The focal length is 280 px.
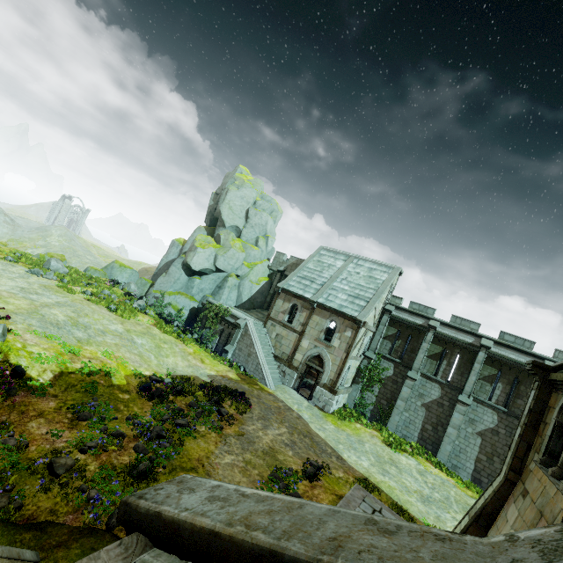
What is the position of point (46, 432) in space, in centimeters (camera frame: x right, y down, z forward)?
(-729, 468, 873)

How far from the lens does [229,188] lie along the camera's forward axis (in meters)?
34.3

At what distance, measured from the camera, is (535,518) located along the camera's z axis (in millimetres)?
5773

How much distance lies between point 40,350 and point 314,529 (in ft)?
46.2

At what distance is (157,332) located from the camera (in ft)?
67.4

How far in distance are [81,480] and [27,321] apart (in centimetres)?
880

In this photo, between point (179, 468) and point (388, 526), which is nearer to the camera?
point (388, 526)

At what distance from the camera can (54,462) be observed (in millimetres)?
7645

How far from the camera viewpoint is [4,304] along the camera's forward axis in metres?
13.3

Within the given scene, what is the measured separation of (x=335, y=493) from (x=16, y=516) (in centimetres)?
1011

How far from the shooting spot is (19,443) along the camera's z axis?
7.91m

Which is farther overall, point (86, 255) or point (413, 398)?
point (86, 255)

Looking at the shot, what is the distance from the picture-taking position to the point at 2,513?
6.18 metres

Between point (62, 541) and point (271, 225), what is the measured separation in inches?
1255

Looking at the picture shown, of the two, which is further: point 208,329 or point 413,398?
point 208,329

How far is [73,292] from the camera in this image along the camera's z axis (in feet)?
63.5

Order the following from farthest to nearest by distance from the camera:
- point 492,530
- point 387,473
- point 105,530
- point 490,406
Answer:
point 490,406, point 387,473, point 492,530, point 105,530

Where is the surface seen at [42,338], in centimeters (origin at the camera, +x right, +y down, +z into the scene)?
(-1049, 249, 1236)

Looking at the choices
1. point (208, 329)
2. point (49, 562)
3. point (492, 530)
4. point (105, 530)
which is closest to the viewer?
point (49, 562)

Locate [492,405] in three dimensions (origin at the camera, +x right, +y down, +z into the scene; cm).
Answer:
(1519, 898, 2030)

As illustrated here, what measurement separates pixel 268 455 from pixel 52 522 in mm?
8207

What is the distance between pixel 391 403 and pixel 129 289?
25.8 meters

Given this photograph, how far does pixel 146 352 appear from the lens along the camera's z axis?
57.2ft
